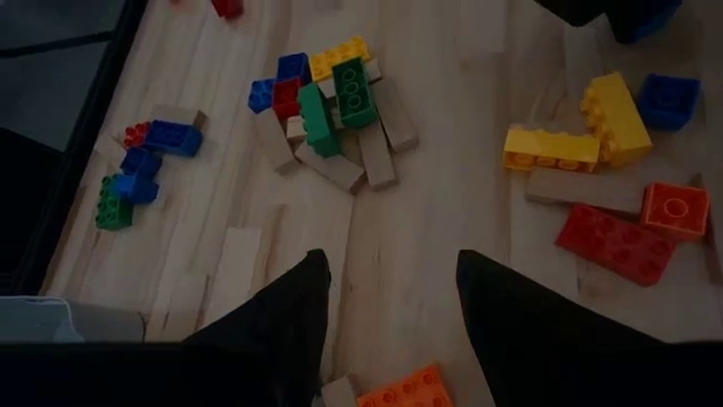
[request] Operator question: is the larger green brick located at column 355, row 100 on the right of the gripper? Yes or no?
[reply] No
[request] What's the distance between the gripper's fingertips and the orange brick located at column 676, row 205? No need to be exact. Say it as you would aloud.
[reply] Two hundred forty-six millimetres
[request] How far ahead of the fingertips, along the gripper's axis, is the larger green brick located at column 355, row 100? No need to be exact. Say it as you would aloud.
[reply] Two hundred fifty-seven millimetres
